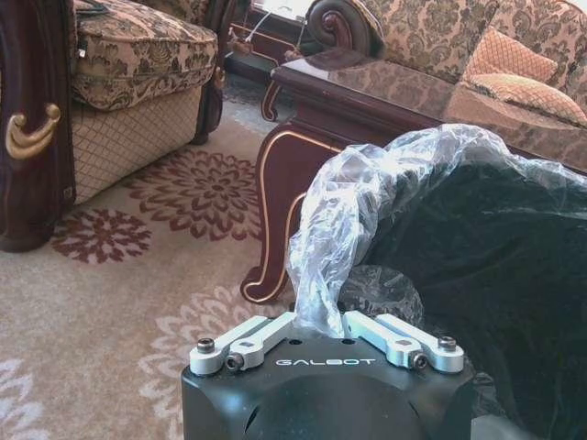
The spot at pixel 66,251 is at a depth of eight hundred three millimetres.
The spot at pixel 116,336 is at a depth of six hundred sixty-six millimetres.
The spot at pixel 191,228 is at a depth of one thousand two millimetres.
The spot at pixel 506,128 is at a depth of six hundred sixty-six millimetres.
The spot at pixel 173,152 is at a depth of one thousand three hundred forty-eight millimetres.
